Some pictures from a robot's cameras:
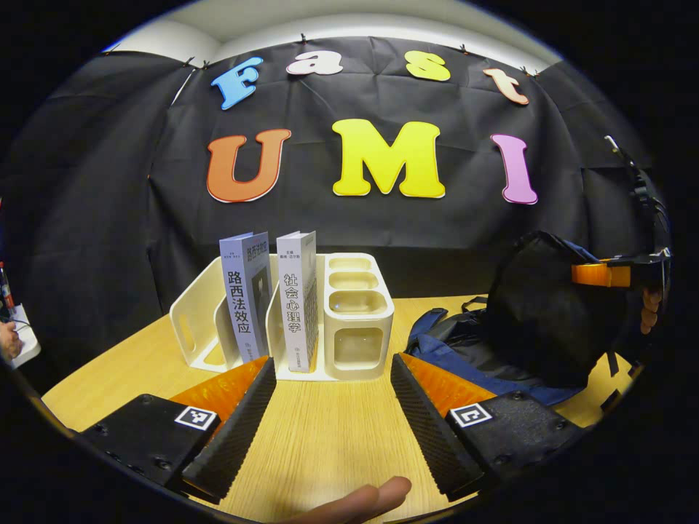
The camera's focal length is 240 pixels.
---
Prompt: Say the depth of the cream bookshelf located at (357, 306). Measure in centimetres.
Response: 36.2cm

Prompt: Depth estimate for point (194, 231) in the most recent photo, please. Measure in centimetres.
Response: 63.7cm

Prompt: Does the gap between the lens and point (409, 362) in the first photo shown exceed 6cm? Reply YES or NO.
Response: YES

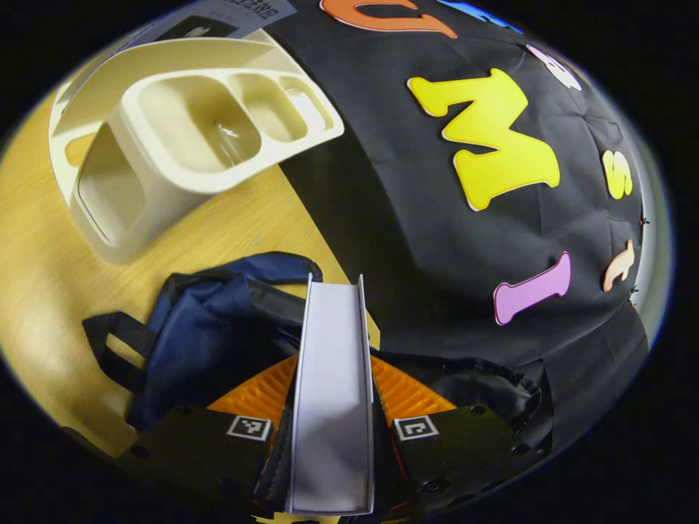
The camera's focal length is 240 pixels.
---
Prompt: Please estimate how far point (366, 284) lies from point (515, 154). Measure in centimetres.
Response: 51.9cm

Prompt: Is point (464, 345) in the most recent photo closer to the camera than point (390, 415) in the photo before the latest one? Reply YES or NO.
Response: NO

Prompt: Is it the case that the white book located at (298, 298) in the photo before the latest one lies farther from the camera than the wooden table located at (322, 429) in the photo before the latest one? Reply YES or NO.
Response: YES

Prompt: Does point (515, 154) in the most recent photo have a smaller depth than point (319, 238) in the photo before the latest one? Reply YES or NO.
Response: YES

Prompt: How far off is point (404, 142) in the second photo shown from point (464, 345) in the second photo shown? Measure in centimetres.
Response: 58.0cm

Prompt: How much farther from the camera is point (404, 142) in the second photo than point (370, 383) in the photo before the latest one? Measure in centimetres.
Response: 8.5cm

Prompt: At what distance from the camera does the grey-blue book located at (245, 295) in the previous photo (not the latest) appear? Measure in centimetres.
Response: 28.4cm

